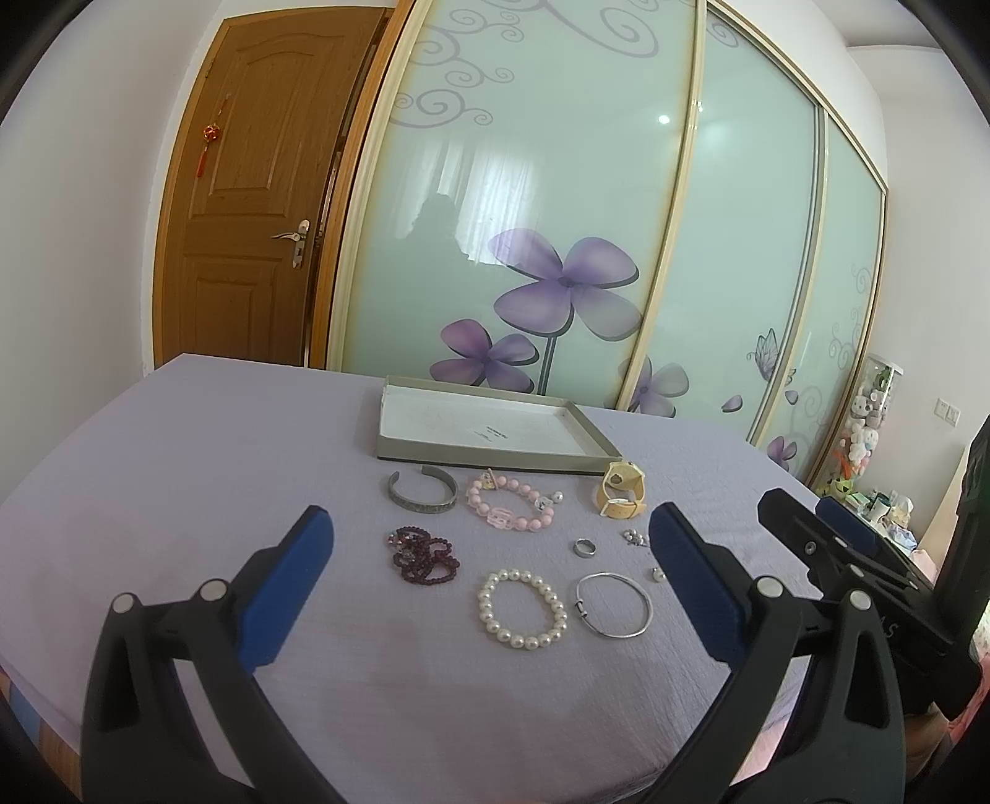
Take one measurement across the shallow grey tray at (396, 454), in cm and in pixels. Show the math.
Physical size ≈ 31.3 cm
Opposite edges: (379, 416), (610, 442)
Size in the image = √((610 - 379)² + (442 - 416)²) = 232 px
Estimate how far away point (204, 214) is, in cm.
106.8
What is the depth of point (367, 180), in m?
0.728
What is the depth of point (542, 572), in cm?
28.9
